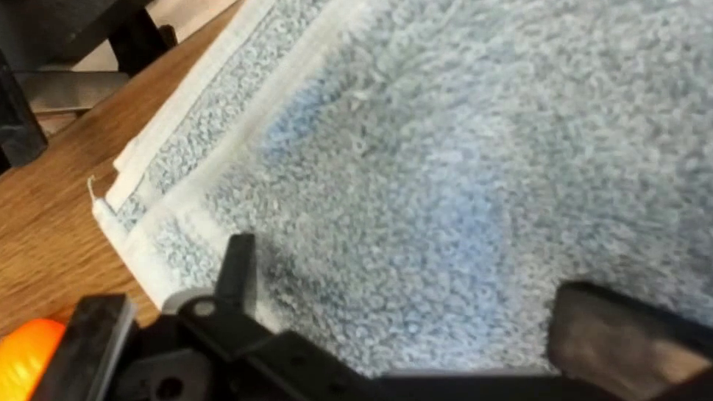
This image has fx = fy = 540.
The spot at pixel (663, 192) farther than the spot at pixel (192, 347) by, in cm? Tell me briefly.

Something like 2.3 centimetres.

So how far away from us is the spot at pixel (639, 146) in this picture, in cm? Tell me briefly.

12.8 centimetres or so.

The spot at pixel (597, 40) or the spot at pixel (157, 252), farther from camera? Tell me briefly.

Looks like the spot at pixel (157, 252).

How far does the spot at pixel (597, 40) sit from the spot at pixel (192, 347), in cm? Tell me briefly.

About 11.2 centimetres.

